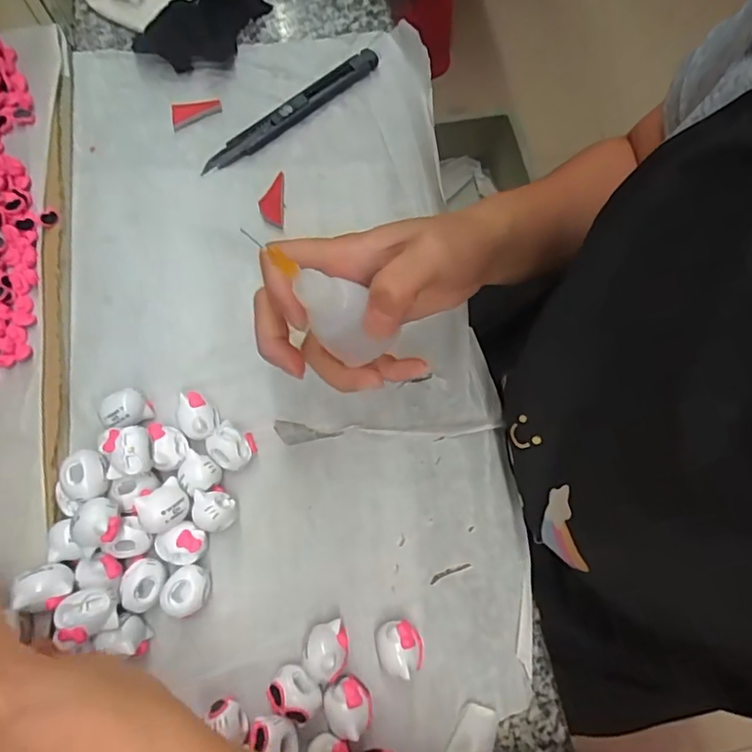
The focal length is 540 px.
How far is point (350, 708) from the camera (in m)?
0.25
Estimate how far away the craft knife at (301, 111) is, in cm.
36.8
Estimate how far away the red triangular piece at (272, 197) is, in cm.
34.7
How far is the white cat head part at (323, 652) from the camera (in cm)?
26.3
